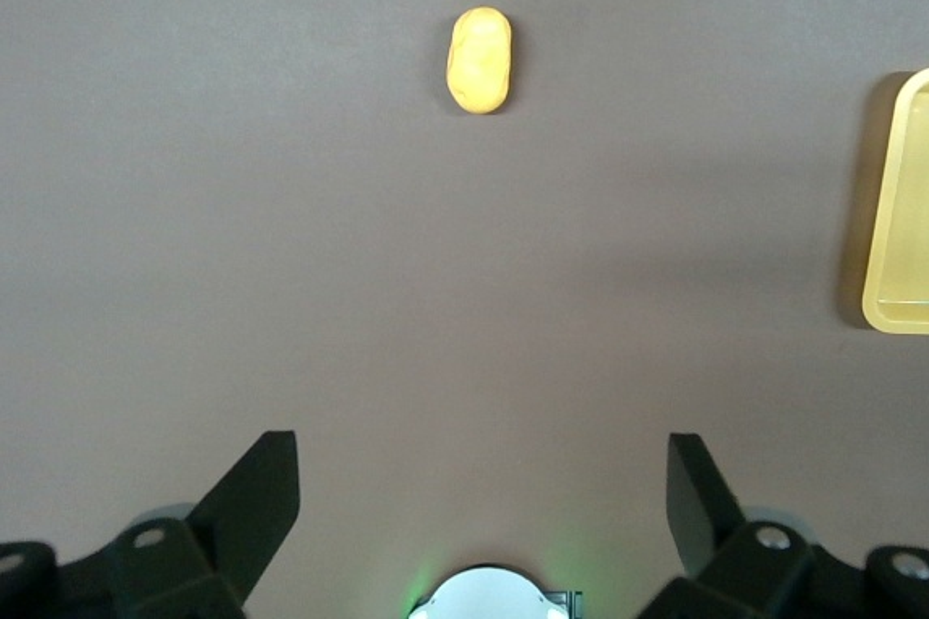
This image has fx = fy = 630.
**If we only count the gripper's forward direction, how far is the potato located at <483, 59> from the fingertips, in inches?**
To be level with the potato located at <483, 59>, the gripper must still advance 15.5 in.

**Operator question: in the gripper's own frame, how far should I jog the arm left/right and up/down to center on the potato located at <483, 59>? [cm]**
The alignment correction needed for the potato located at <483, 59> in the gripper's frame is 2.5 cm to the left and 18.2 cm up.

